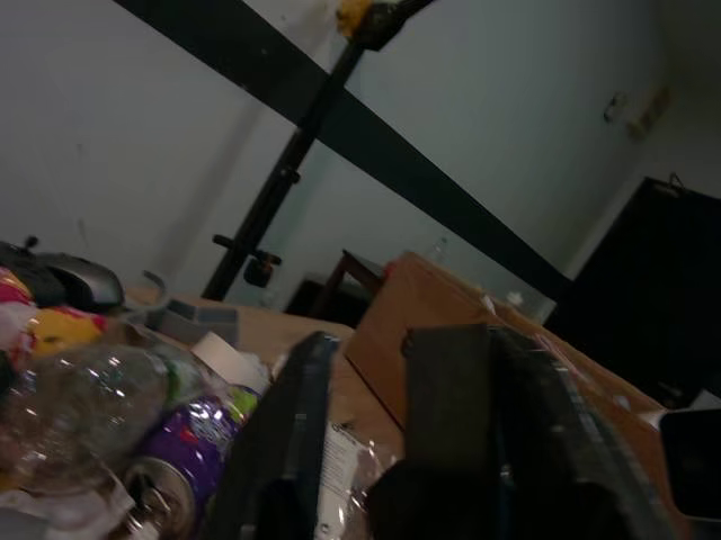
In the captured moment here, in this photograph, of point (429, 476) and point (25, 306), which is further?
point (25, 306)

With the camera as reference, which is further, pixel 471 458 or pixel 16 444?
pixel 16 444

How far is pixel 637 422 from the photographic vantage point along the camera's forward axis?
382 millimetres

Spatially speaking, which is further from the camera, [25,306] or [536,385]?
[25,306]

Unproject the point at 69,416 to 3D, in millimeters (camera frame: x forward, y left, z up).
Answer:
(207, 137, -71)

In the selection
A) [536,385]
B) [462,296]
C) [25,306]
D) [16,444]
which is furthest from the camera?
[462,296]

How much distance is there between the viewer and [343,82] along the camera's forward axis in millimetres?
1302

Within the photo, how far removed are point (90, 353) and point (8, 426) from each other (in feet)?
0.142

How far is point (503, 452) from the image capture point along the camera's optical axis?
3.15 inches

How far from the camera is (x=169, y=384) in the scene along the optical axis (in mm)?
256

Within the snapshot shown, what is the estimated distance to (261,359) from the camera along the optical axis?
517mm

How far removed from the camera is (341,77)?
1.293 metres

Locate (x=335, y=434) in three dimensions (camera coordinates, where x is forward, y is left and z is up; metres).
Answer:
(0.379, 0.026, -0.143)

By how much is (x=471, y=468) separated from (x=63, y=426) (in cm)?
20.6

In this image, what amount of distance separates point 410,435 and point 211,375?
0.304m

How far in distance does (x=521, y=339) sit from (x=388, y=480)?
0.127ft

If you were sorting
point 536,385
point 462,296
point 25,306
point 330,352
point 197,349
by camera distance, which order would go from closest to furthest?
point 536,385
point 330,352
point 25,306
point 197,349
point 462,296

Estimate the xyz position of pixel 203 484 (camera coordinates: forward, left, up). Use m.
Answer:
(0.246, 0.089, -0.120)

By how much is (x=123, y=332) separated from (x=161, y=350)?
0.244ft

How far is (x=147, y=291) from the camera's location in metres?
0.460

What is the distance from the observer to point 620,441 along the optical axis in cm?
6.6

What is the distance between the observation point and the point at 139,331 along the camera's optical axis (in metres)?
0.337

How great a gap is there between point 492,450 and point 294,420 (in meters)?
0.036
